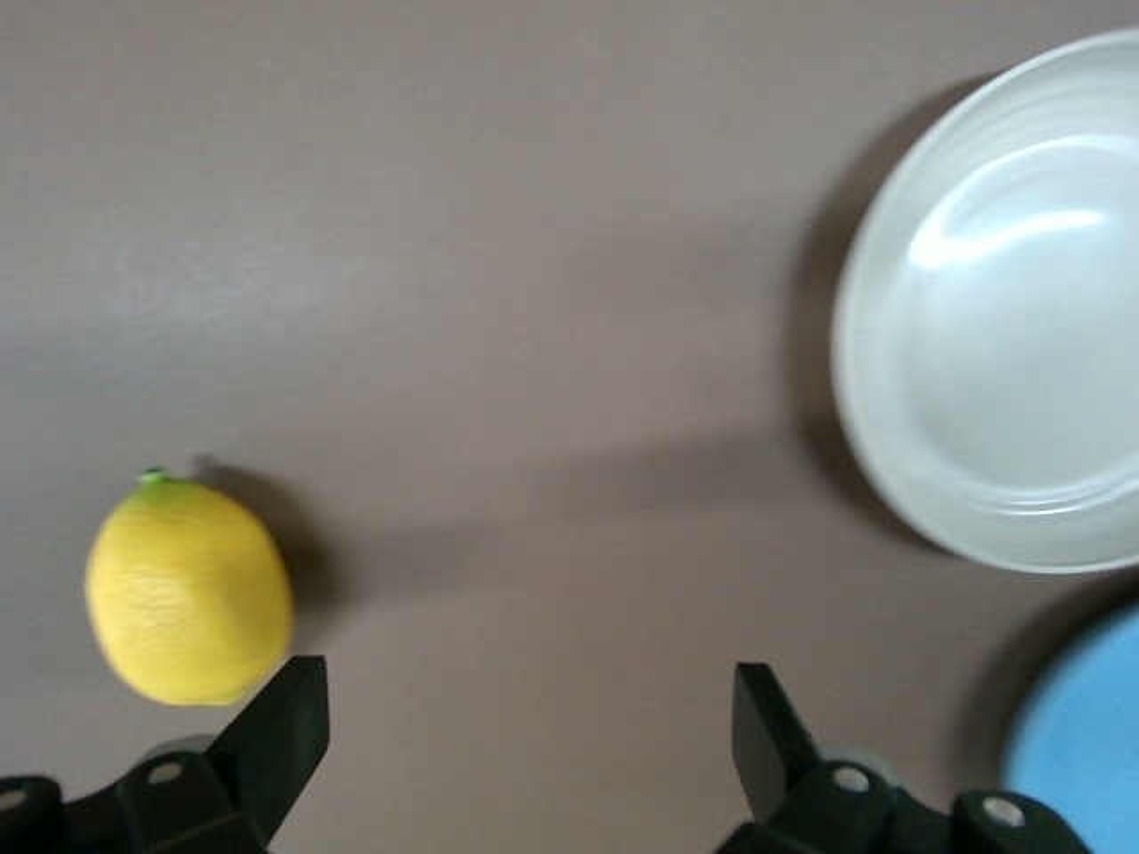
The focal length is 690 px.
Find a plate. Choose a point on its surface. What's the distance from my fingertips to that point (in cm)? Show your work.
Where the fingertips would meet: at (531, 695), depth ≈ 16.4 cm
Plate: at (986, 338), depth ≈ 27.1 cm
Ahead = object depth − fingertip depth = 27.1 − 16.4 = 10.7 cm
Right of the fingertips ≈ 17.4 cm
Down from the fingertips ≈ -10.0 cm
Distance = √(ahead² + right² + down²) = √(10.7² + 17.4² + (-10.0)²) = 22.7 cm
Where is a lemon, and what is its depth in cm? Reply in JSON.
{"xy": [187, 582], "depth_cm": 23.8}
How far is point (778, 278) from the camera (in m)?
0.272
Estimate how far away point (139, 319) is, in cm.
27.0
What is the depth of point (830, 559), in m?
0.301
